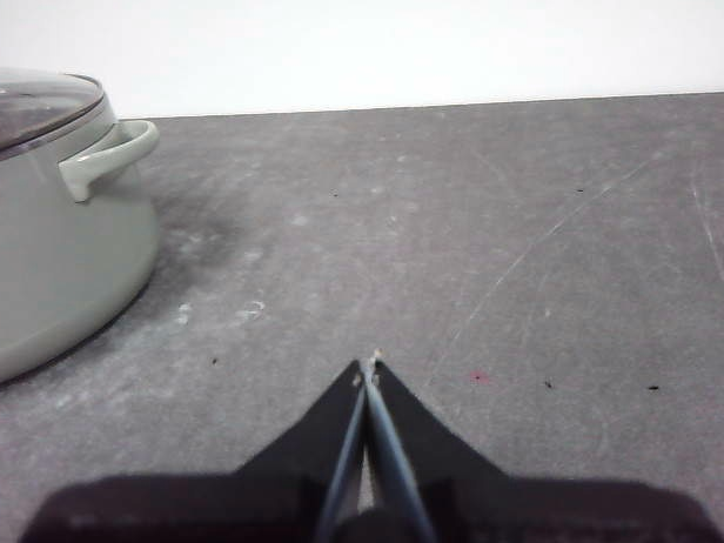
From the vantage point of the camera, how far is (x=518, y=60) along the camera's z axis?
688 mm

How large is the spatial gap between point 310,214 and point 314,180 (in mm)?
80

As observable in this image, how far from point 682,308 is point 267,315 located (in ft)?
0.866

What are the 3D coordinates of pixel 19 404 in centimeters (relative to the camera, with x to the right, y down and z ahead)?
(-19.9, 7.8, 31.1)

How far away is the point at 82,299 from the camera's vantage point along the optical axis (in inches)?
12.62

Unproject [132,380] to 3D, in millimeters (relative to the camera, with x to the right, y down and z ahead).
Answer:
(-137, 65, 320)

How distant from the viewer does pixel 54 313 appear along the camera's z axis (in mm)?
308

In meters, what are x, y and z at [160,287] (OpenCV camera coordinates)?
(-0.153, 0.012, 0.406)

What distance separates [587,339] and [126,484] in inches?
11.83

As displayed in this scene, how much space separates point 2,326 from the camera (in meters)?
0.290

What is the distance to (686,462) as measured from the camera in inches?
9.40

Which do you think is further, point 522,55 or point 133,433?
point 522,55

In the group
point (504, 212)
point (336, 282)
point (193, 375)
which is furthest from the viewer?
point (504, 212)

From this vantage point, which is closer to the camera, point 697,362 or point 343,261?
point 697,362

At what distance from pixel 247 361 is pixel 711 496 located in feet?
0.800

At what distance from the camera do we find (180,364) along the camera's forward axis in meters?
0.327

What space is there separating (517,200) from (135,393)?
0.340m

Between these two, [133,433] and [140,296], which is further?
[140,296]

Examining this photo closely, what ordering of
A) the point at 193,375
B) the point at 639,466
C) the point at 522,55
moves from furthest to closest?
the point at 522,55
the point at 193,375
the point at 639,466

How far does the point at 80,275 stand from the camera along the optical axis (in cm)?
31.6

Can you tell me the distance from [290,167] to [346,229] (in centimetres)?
16.8

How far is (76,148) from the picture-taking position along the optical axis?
0.307m

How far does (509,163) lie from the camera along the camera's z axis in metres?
0.541
